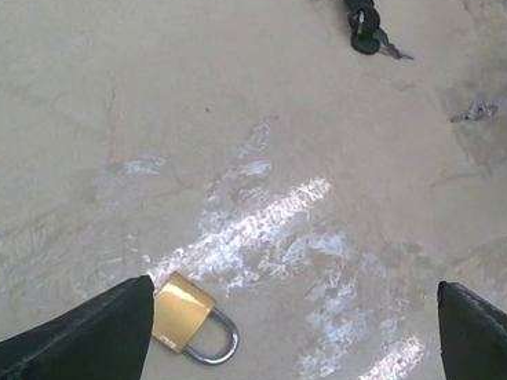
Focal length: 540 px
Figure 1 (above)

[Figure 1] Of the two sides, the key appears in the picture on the right.
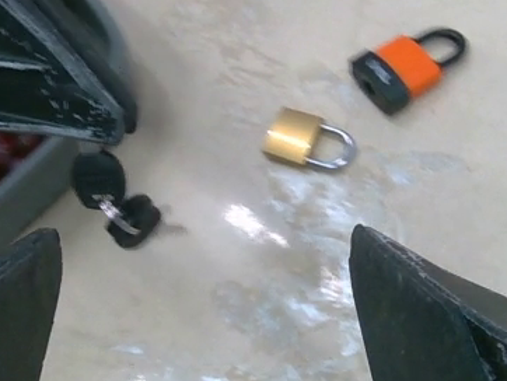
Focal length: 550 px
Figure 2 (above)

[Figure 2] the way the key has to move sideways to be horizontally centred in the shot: right.
